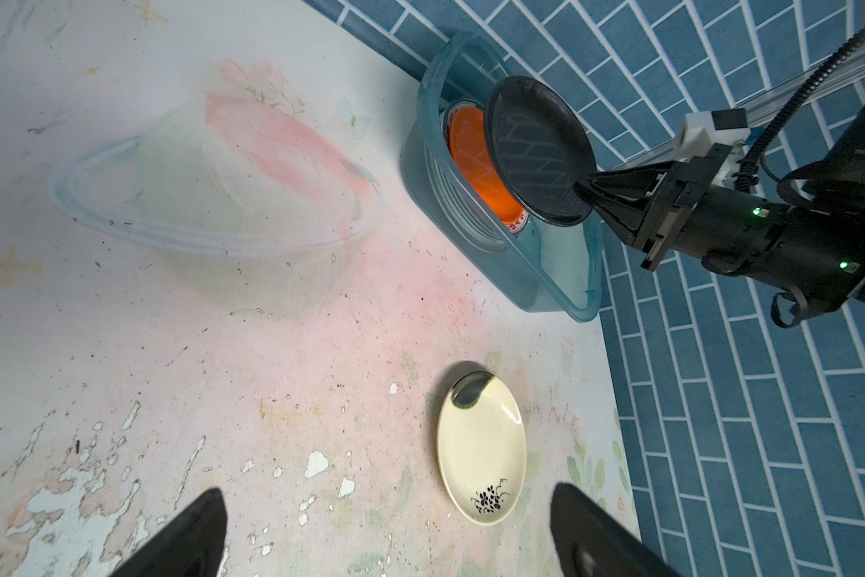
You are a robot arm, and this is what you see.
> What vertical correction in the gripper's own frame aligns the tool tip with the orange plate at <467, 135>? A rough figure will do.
0.08 m up.
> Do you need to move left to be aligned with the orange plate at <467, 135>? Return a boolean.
false
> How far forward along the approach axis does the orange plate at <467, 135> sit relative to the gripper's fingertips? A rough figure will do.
Roughly 0.40 m.
